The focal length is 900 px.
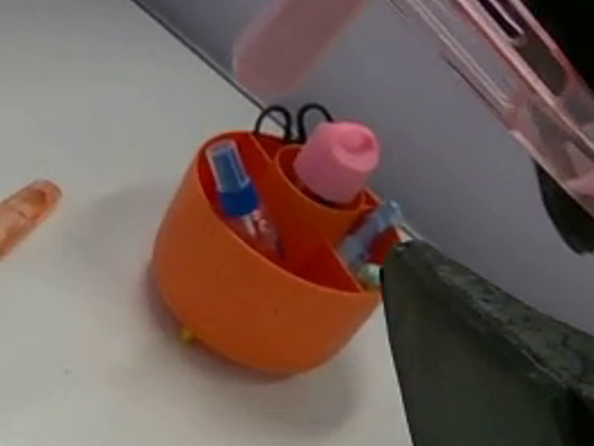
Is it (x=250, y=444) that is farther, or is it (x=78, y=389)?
(x=250, y=444)

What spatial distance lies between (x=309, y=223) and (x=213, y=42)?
1.488 feet

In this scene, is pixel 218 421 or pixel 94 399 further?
pixel 218 421

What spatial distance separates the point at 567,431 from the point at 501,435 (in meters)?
0.018

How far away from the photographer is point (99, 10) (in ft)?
2.760

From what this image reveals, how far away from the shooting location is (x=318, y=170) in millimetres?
525

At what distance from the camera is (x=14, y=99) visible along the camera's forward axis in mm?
662

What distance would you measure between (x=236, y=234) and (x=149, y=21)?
0.437 metres

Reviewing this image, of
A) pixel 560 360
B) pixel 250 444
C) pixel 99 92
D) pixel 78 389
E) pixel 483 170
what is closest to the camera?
pixel 560 360

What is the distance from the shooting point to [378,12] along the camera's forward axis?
0.835m

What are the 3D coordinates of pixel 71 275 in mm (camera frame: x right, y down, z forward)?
(-142, 33, 552)

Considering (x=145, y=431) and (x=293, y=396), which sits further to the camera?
(x=293, y=396)

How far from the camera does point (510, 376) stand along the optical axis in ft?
0.318

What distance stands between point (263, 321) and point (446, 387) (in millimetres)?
408

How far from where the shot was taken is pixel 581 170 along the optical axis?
0.525 ft

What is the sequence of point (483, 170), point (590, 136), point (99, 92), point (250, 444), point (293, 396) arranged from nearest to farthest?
point (590, 136) → point (250, 444) → point (293, 396) → point (99, 92) → point (483, 170)

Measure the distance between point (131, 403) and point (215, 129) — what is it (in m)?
0.330

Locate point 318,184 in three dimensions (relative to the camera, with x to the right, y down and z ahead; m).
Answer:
(0.011, -0.023, 0.527)

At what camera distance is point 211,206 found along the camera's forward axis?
0.512 metres

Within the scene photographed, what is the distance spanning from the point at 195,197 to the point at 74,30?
1.106 feet

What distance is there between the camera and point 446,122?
0.830m

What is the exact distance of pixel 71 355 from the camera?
0.505 m

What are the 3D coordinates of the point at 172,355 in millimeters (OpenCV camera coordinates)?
(-77, 80, 547)
